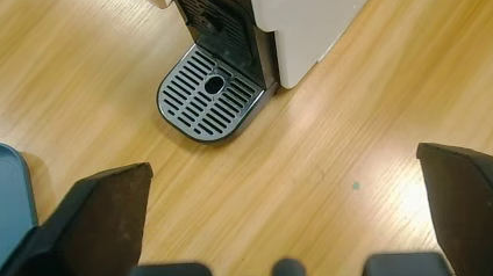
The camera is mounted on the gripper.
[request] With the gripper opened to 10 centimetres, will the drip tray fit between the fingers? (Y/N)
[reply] Y
